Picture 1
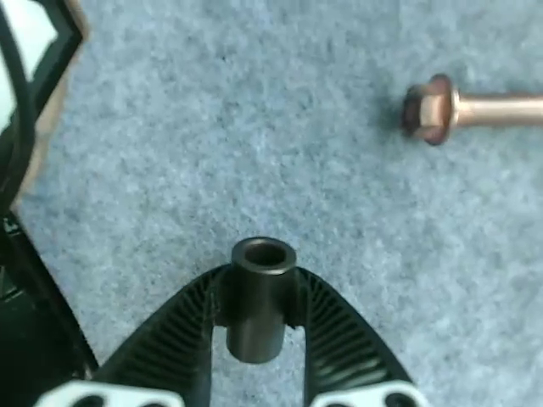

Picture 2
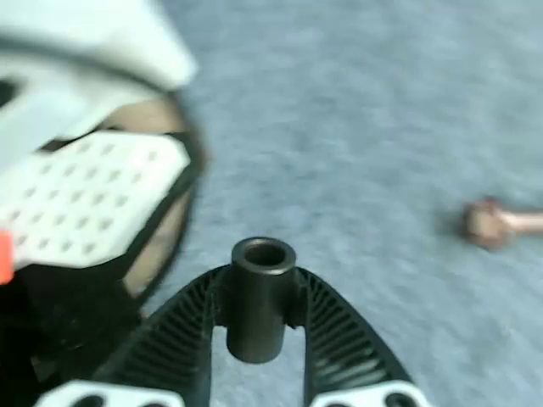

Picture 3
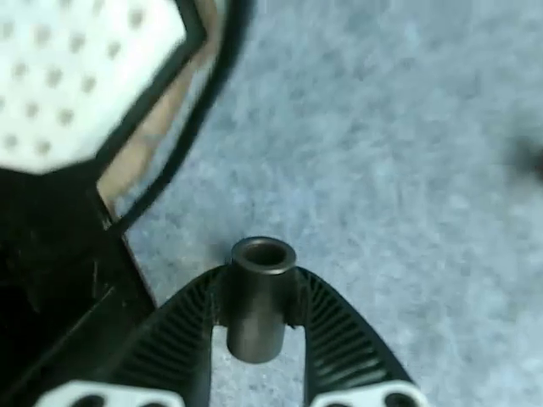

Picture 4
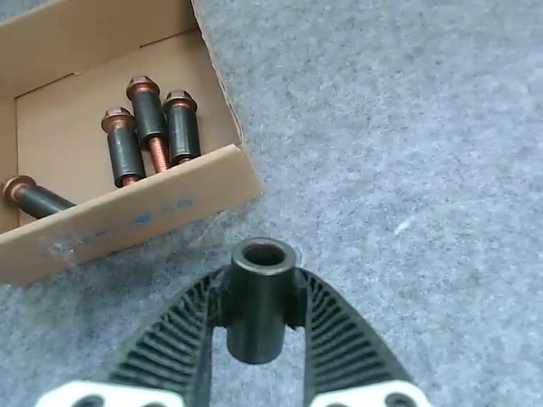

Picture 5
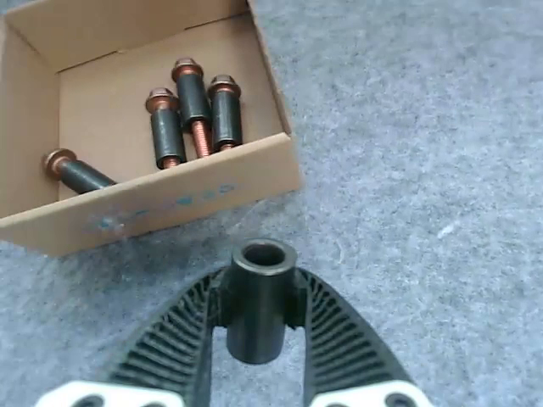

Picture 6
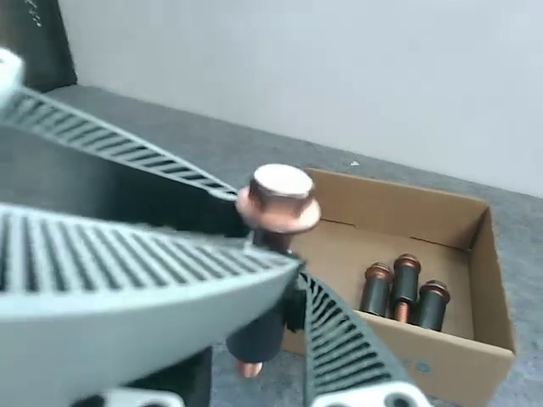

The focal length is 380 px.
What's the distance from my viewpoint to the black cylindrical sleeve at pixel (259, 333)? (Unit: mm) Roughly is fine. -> 114 millimeters, roughly.
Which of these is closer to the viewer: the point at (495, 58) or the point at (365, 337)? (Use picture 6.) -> The point at (365, 337) is nearer.
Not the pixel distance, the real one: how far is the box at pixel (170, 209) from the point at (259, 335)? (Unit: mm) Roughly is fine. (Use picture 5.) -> It's about 107 millimeters.
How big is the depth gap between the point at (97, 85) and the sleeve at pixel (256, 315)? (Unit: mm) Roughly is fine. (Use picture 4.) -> That's about 162 millimeters.
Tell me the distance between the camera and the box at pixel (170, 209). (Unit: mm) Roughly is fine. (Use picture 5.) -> About 201 millimeters.
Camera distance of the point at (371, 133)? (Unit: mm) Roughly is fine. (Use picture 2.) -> It's about 151 millimeters away.
